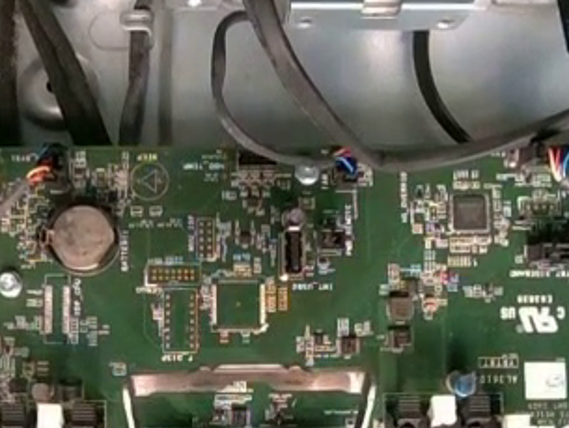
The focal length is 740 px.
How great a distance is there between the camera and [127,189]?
0.235m

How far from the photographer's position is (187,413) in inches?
8.86

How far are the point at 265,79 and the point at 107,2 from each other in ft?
0.206

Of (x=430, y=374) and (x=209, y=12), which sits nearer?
(x=430, y=374)

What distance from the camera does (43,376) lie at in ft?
0.734

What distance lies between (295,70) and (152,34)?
3.73 inches

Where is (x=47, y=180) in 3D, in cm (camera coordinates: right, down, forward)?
(-7.1, -1.0, 21.7)

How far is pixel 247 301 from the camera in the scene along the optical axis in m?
0.232

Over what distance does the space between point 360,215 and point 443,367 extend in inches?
2.13

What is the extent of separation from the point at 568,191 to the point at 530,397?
67 mm

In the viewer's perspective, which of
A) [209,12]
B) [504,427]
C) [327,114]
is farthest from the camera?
[209,12]

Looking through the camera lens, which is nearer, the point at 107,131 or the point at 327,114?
the point at 327,114

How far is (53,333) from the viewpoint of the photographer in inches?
8.89

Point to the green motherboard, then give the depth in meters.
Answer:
(250, 264), 0.234 meters

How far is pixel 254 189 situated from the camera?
23.8 cm

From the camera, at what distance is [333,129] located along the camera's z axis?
0.200 metres

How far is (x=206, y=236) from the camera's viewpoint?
234 millimetres

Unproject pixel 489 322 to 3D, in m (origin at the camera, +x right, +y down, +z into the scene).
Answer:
(0.065, 0.034, 0.236)
